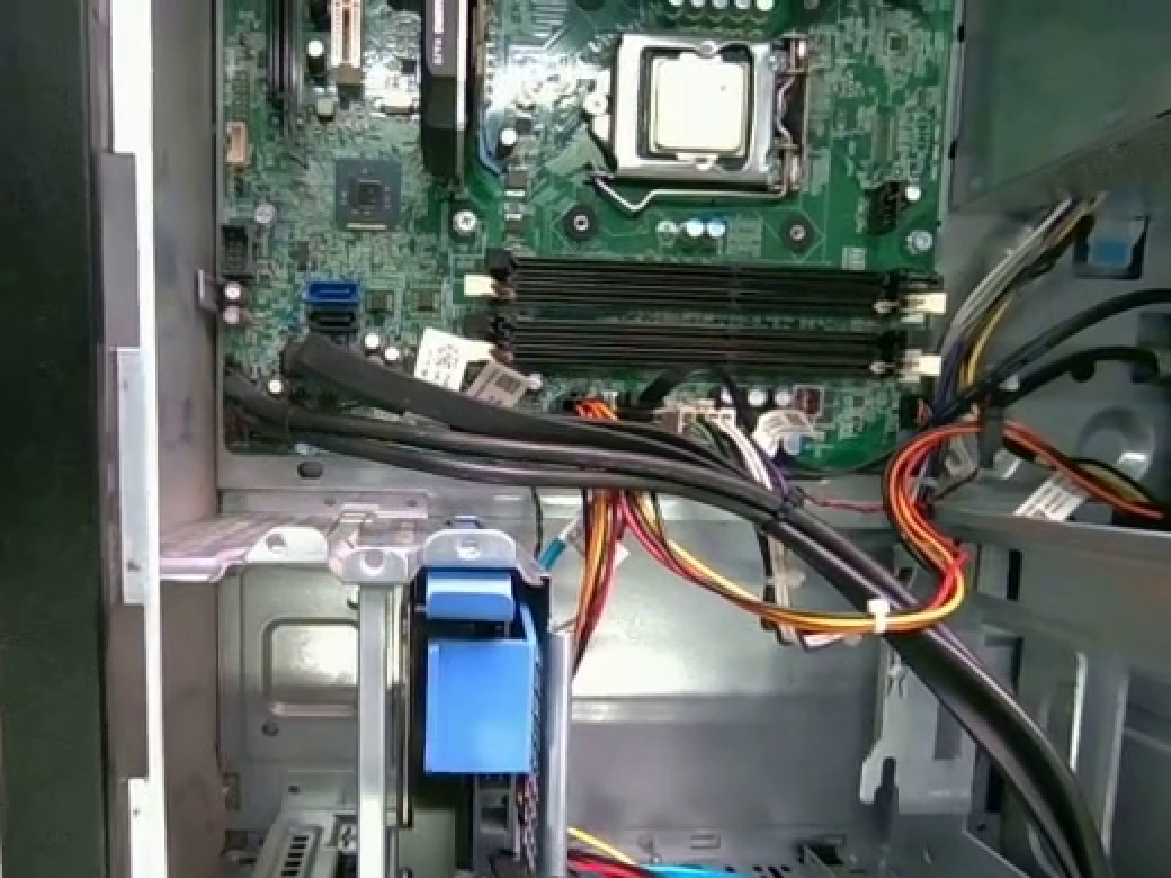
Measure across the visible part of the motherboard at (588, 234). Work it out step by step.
Real size ≈ 24.5 cm
Endpoints: (221, 234), (935, 234)
Apparent size = 935 - 221 = 714 px
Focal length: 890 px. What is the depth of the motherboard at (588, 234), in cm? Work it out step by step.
Depth = focal length × real size / apparent size = 890 × 24.5 / 714 = 30.5 cm
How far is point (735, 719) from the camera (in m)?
0.343
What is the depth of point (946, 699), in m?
0.237
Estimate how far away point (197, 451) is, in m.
0.285
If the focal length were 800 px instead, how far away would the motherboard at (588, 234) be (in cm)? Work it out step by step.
Depth = focal length × real size / apparent size = 800 × 24.5 / 714 = 27.5 cm
